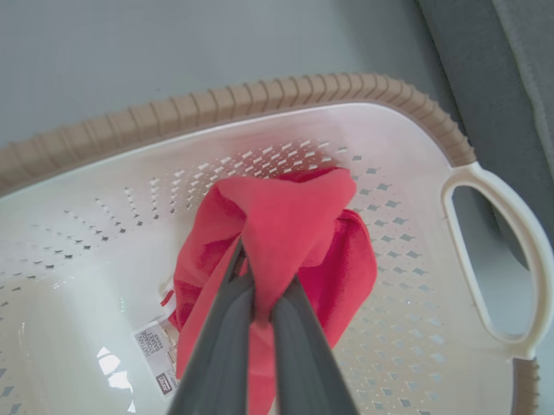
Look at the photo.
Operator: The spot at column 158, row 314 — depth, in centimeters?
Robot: 24.3 centimeters from the camera.
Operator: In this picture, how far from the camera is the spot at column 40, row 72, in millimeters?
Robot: 241 millimeters, roughly.
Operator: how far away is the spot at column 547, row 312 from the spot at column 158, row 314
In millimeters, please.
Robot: 264 millimeters
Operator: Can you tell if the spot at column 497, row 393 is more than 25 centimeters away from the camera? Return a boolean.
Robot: false
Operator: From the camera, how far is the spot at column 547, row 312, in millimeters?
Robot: Roughly 125 millimeters.
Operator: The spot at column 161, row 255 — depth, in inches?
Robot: Around 9.6 inches.
